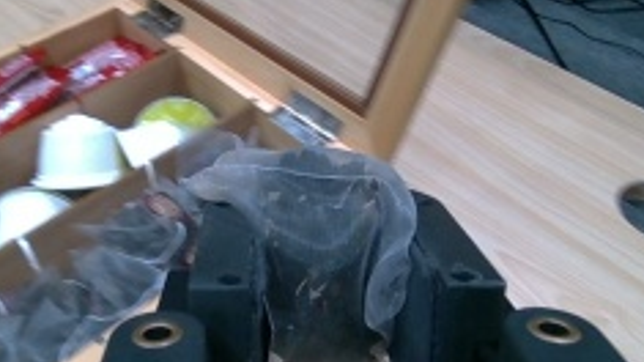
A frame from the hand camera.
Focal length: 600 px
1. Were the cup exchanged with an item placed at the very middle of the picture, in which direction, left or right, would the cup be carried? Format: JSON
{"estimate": "right"}
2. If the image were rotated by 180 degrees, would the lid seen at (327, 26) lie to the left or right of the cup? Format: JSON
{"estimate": "left"}
